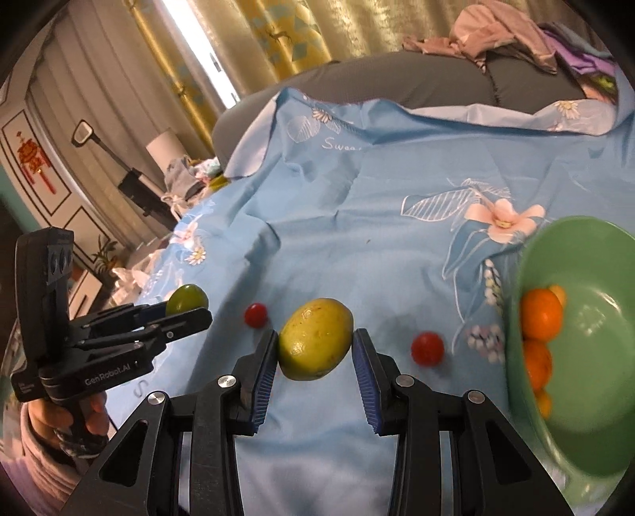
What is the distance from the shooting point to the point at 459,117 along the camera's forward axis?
35.5cm

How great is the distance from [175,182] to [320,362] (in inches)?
30.90

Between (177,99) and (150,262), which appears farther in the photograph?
(177,99)

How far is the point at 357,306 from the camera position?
24.0 centimetres

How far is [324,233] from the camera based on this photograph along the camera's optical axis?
1.044ft

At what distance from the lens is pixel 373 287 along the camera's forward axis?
24.7 centimetres

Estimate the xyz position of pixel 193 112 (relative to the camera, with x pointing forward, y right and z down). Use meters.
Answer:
(0.890, -0.593, -0.772)

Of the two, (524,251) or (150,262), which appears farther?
(150,262)

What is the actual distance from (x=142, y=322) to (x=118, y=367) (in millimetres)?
89

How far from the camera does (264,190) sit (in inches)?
18.93

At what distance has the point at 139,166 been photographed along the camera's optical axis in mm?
1150

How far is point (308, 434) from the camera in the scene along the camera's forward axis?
16.9 cm

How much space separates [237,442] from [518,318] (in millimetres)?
218

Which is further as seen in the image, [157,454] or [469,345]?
[469,345]

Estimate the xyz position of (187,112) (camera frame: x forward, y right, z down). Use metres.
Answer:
(0.912, -0.652, -0.803)

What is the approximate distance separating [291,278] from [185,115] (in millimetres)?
1215

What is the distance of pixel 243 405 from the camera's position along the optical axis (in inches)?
2.74

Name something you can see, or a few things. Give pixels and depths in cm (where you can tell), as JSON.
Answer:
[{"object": "green bowl", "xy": [595, 357]}, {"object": "yellow fruit", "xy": [316, 344], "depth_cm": 10.6}]
